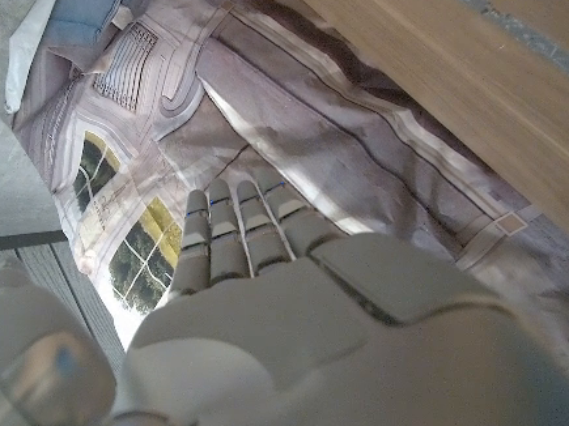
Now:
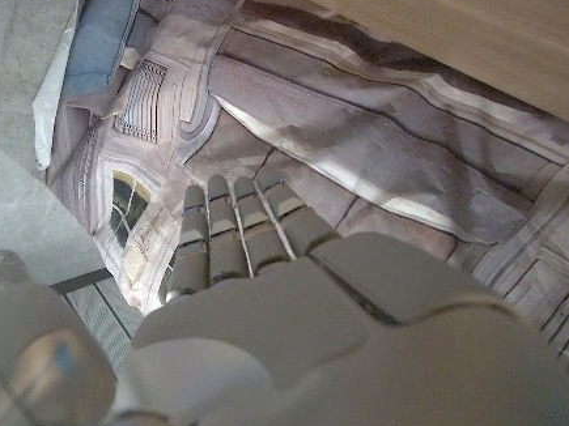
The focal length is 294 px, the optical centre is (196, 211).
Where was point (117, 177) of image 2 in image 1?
[88, 138]
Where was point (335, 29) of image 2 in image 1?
[327, 42]
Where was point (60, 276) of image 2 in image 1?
[14, 229]
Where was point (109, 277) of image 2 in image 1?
[64, 240]
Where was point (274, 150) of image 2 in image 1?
[247, 147]
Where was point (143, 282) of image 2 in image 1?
[96, 251]
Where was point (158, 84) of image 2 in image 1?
[146, 52]
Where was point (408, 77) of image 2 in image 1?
[383, 106]
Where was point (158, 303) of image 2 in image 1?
[110, 276]
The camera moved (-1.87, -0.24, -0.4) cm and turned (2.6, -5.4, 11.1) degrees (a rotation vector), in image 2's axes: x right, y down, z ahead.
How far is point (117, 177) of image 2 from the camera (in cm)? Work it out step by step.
Match in image 1: (88, 138)
Lens distortion: small
Corrected for the turn = (88, 138) rotated by (-2.6, 5.4, -11.1) degrees = (109, 173)
Parallax in x = 109 - 117 = -8 px, too small to triangulate
Estimated depth ≈ 86.5 cm
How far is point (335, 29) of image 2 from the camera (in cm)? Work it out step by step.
Match in image 1: (327, 42)
Lens distortion: small, but non-square pixels can throw off triangulation
Estimated depth ≈ 50.5 cm
